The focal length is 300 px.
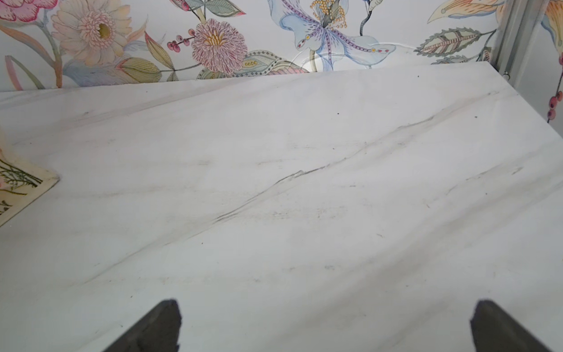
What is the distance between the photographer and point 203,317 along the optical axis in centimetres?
23.1

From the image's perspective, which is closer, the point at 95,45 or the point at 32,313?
the point at 32,313

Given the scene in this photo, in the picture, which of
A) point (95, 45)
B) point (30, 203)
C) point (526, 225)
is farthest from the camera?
point (95, 45)

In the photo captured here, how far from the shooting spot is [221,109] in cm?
42.5

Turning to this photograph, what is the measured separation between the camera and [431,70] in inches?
16.74

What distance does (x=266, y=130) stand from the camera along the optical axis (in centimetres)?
37.5

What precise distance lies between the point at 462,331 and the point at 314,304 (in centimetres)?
9.9

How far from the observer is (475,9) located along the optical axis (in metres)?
0.414

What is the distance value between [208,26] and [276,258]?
38.5 centimetres

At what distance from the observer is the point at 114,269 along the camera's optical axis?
0.272 meters

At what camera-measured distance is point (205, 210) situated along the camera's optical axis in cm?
30.1

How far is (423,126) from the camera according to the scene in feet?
1.105

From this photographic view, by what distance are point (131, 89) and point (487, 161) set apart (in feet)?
1.662

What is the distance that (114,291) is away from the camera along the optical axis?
0.258 metres

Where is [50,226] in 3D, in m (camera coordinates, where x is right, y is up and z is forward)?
(-0.209, -0.041, 0.318)

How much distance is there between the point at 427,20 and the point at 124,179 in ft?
1.535

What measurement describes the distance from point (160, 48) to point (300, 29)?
23.4cm

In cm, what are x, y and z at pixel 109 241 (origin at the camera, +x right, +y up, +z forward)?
(-14.6, -5.1, 29.3)

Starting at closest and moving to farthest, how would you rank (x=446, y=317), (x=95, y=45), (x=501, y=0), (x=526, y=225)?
(x=446, y=317) < (x=526, y=225) < (x=501, y=0) < (x=95, y=45)

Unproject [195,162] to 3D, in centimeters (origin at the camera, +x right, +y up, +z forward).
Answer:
(-9.3, 1.6, 35.4)

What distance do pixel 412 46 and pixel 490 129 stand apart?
0.214m

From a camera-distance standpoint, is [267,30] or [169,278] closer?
[169,278]

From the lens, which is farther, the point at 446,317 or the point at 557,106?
the point at 557,106
